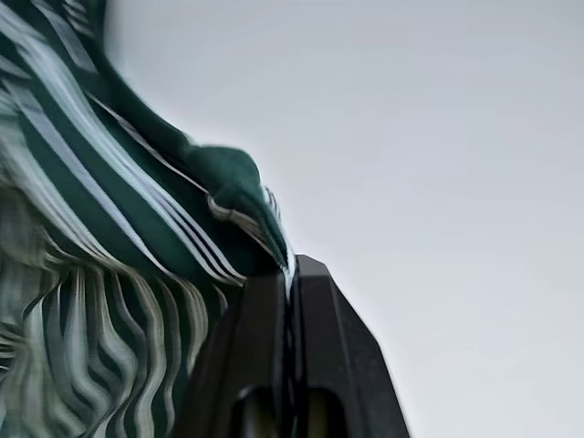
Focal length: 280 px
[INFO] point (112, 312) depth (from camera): 12 centimetres.
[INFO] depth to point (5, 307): 12 centimetres.
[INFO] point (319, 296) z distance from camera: 7 centimetres.
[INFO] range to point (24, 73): 12 centimetres.
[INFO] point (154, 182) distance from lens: 11 centimetres.
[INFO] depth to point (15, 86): 12 centimetres.
